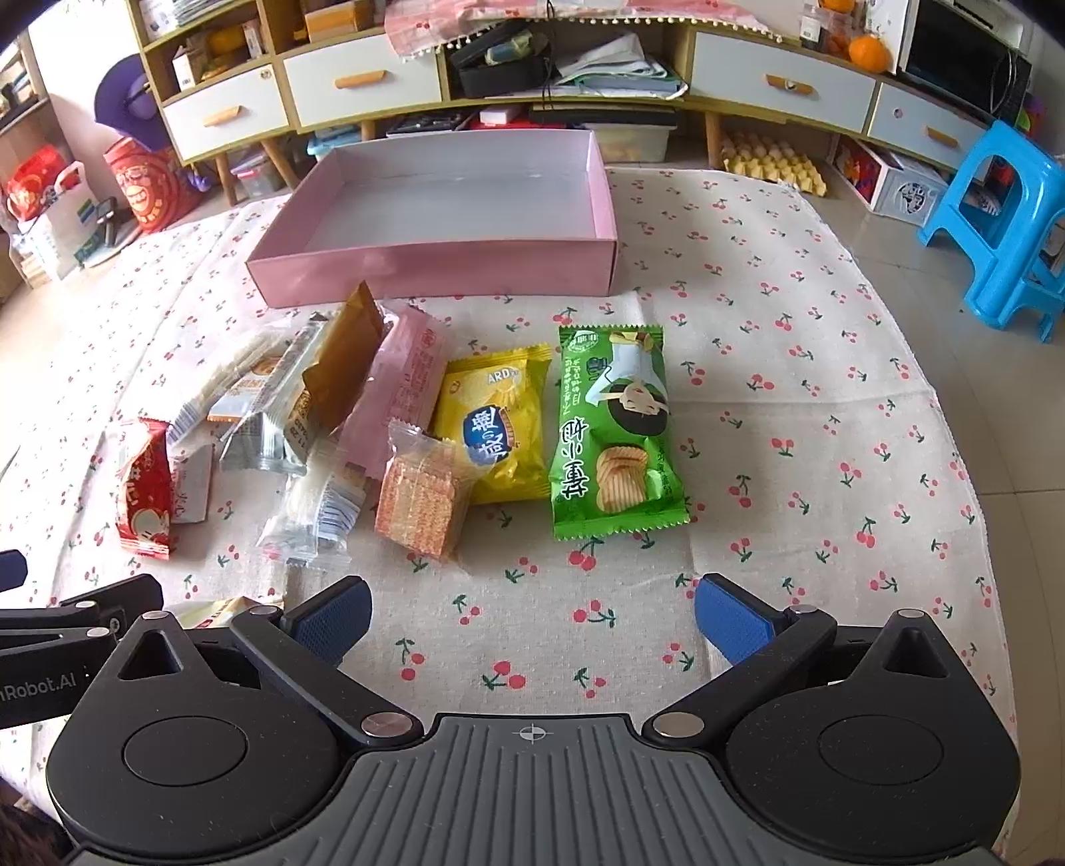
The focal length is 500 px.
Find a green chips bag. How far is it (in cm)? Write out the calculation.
Location: (616, 433)
Opposite edges: (559, 434), (668, 422)
Apparent size = sqrt((668 - 559)**2 + (434 - 422)**2) = 110 px
Physical size ~ 4.9 cm
Distance from the camera = focal length * physical size / apparent size = 500 * 4.9 / 110 = 22.3 cm
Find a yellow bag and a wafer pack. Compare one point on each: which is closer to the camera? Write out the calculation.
Yellow bag: pixel (496, 420), depth ~ 23.5 cm
Wafer pack: pixel (423, 500), depth ~ 20.5 cm
Comparison: 20.5 < 23.5
Closer to the camera: wafer pack
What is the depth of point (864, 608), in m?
0.197
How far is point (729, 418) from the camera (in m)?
0.259
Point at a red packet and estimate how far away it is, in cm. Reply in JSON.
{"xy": [144, 493], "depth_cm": 21.0}
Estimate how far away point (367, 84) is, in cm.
83.8
